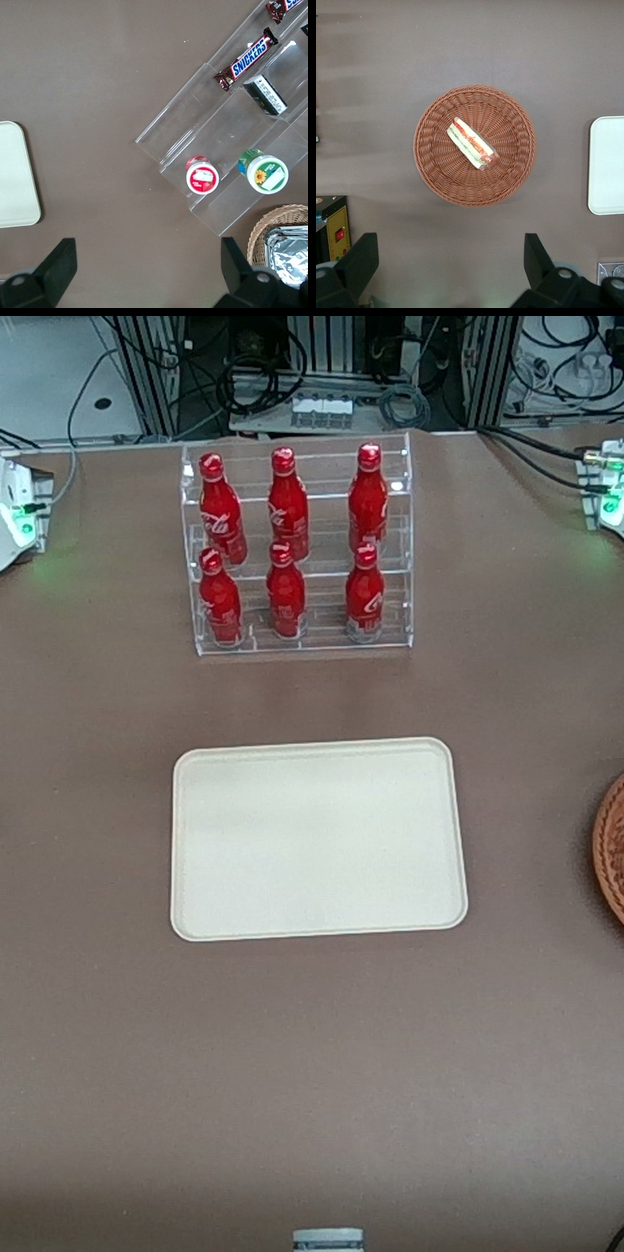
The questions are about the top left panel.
A string stretched from the spot at pixel (191, 11) to the red canister at (201, 175) would measure 0.360 metres.
Relative to the camera, the red canister at (201, 175) sits at a depth of 0.412 metres.
The depth at the spot at pixel (72, 50) is 0.562 metres.
